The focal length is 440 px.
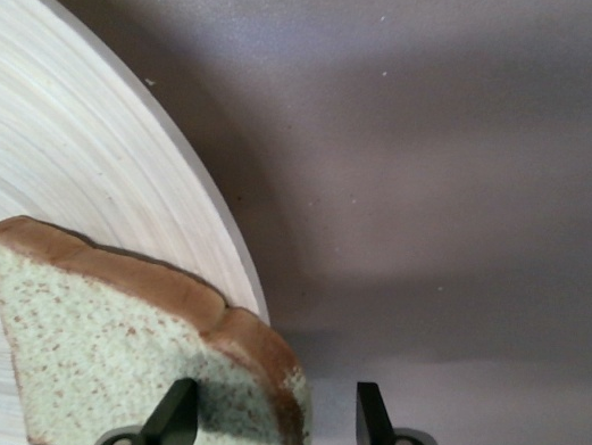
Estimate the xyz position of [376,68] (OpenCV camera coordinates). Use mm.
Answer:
(27, -51, 148)

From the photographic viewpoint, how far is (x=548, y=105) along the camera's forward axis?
14.2cm

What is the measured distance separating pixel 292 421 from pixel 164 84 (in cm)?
12.5

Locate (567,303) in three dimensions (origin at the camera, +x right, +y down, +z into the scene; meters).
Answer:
(0.106, 0.031, 0.166)

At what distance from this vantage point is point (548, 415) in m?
0.187

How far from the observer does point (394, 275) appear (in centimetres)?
17.5

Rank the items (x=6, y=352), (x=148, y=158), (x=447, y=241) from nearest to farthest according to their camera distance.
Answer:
(x=148, y=158) < (x=447, y=241) < (x=6, y=352)

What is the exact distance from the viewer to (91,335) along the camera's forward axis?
0.521 ft

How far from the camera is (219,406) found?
5.66 inches

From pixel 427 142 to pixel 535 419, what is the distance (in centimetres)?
13.6

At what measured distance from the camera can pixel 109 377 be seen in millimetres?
163

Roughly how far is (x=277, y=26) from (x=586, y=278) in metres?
0.145

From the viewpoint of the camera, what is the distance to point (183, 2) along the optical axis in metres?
0.151

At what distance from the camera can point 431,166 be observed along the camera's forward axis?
6.16 inches

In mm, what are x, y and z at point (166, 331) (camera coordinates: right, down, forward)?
(-42, 36, 142)

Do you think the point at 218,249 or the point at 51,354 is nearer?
the point at 218,249

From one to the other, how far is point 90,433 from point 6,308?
6.1 cm

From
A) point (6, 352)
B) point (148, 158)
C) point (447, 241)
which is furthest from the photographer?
point (6, 352)

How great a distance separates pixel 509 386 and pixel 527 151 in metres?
0.103

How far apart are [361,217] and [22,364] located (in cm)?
15.2

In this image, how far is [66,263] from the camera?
0.505ft

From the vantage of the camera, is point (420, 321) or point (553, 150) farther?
point (420, 321)
